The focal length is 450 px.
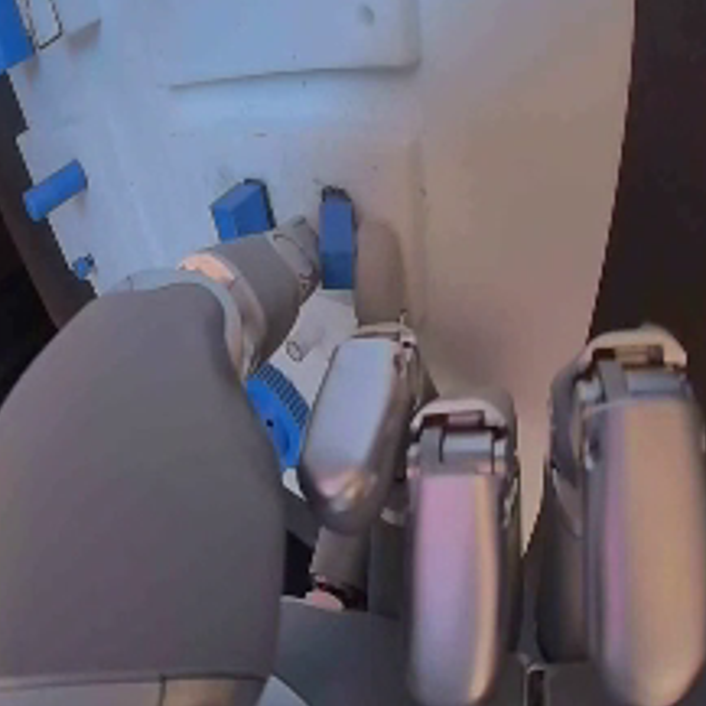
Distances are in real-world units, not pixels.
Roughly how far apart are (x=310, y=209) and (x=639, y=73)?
10.2cm

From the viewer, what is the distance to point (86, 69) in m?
0.19

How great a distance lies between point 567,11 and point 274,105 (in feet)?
0.30

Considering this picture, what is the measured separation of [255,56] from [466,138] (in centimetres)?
6.6

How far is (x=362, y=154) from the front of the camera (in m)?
0.12

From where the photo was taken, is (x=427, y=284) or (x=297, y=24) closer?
(x=297, y=24)

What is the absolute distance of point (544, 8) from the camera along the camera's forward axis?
83 millimetres

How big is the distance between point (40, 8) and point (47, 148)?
0.12 meters

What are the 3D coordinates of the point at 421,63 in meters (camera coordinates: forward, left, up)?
(0.106, -0.019, 0.059)

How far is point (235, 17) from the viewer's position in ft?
0.39

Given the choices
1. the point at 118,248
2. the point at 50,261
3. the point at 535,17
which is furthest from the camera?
the point at 50,261

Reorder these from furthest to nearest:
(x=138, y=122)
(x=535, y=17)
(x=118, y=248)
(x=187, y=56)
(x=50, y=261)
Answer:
(x=50, y=261), (x=118, y=248), (x=138, y=122), (x=187, y=56), (x=535, y=17)

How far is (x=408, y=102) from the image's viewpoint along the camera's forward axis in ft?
0.37

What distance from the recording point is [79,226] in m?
0.27

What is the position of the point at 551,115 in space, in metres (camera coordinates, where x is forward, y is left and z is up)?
(0.095, -0.048, 0.044)

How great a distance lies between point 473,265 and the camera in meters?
0.13

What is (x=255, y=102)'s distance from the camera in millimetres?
142

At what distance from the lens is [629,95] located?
8.3cm

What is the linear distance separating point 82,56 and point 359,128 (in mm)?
168

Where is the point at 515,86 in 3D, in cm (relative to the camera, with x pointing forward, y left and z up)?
(9.6, -4.0, 5.0)

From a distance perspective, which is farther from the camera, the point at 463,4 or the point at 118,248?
the point at 118,248

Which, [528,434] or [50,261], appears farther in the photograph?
[50,261]
